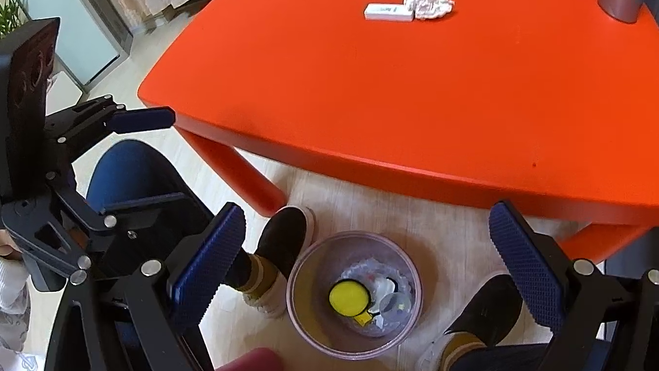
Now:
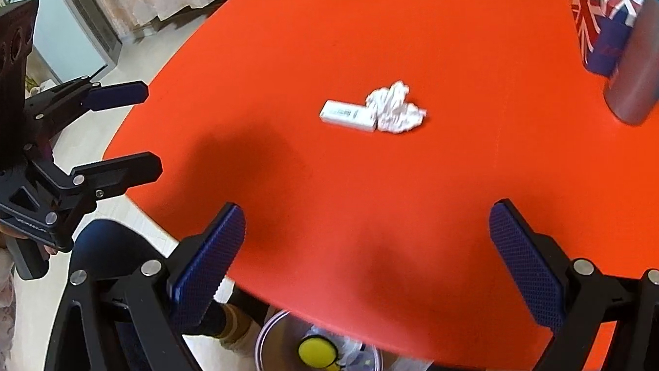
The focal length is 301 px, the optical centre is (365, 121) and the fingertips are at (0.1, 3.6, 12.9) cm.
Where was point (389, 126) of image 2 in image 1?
[425, 12]
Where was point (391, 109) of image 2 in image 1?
out of view
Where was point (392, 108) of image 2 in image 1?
out of view
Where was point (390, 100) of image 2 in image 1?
out of view
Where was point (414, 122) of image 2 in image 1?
[446, 9]
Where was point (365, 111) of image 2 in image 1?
[403, 7]
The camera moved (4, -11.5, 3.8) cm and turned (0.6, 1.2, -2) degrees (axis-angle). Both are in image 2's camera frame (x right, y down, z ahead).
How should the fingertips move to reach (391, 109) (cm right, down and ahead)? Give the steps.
Same point in image 1: out of view, so can't triangulate
Depth by eye: about 25.9 cm
Right of the camera = (x - centre x) * depth / focal length = (391 - 365) * 25.9 / 301 = 2.2 cm
Down from the camera = (y - centre y) * depth / focal length = (109 - 121) * 25.9 / 301 = -1.0 cm
From the fingertips = (right, down, depth) - fingertips = (2.2, -1.0, 25.9) - (0.1, 3.6, 12.9) = (2.1, -4.6, 13.0) cm
Would the fingertips close on that exact spot? no
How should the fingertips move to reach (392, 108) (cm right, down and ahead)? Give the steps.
Same point in image 1: out of view, so can't triangulate
Depth by eye: about 26.0 cm
Right of the camera = (x - centre x) * depth / focal length = (392 - 365) * 26.0 / 301 = 2.3 cm
Down from the camera = (y - centre y) * depth / focal length = (108 - 121) * 26.0 / 301 = -1.1 cm
From the fingertips = (right, down, depth) - fingertips = (2.3, -1.1, 26.0) - (0.1, 3.6, 12.9) = (2.2, -4.7, 13.1) cm
Would the fingertips close on that exact spot? no
